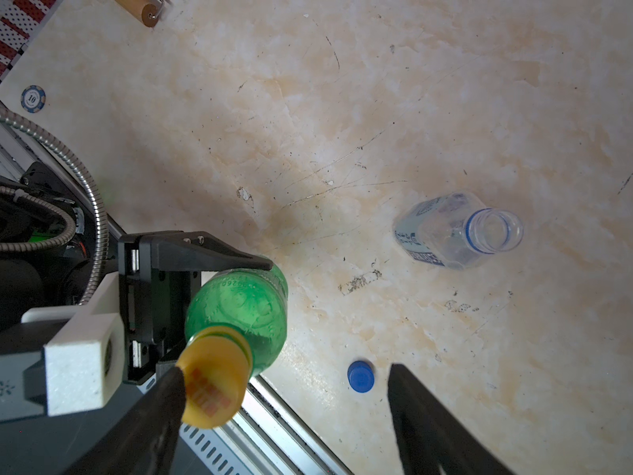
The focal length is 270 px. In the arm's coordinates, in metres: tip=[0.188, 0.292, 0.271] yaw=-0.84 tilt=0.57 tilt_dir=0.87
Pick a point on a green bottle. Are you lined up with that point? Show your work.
Green bottle: pixel (247, 304)
Going straight down, the gripper lands at: (306, 294)
Error right in the picture ≈ -0.029 m
Error up in the picture ≈ 0.018 m, ignoring height (the point only appears below the landing spot because of the viewpoint)
Picture right, in the arm's axes = (cos(yaw), sin(yaw)) = (cos(-0.84), sin(-0.84)) = (0.667, -0.745)
Picture up, in the arm's axes = (-sin(yaw), cos(yaw)) = (0.745, 0.667)
Move = error right × picture right + error up × picture up = -0.029 × (0.667, -0.745) + 0.018 × (0.745, 0.667) = (-0.006, 0.034) m
Target = tip + move = (0.188, 0.292) + (-0.006, 0.034) = (0.182, 0.326) m
Length of the move = √((-0.006)² + 0.034²) = 0.035 m
Lined up (within 0.02 m)? 0.035 ≥ 0.02, so no
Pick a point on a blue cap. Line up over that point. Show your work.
Blue cap: pixel (361, 375)
Going straight down, the gripper lands at: (306, 294)
Error right in the picture ≈ 0.068 m
Error up in the picture ≈ -0.090 m
Picture right, in the arm's axes = (cos(yaw), sin(yaw)) = (cos(-0.84), sin(-0.84)) = (0.667, -0.745)
Picture up, in the arm's axes = (-sin(yaw), cos(yaw)) = (0.745, 0.667)
Move = error right × picture right + error up × picture up = 0.068 × (0.667, -0.745) + (-0.090) × (0.745, 0.667) = (-0.022, -0.111) m
Target = tip + move = (0.188, 0.292) + (-0.022, -0.111) = (0.166, 0.181) m
Length of the move = √((-0.022)² + (-0.111)²) = 0.113 m
Lined up already (within 0.02 m)? 0.113 ≥ 0.02, so no
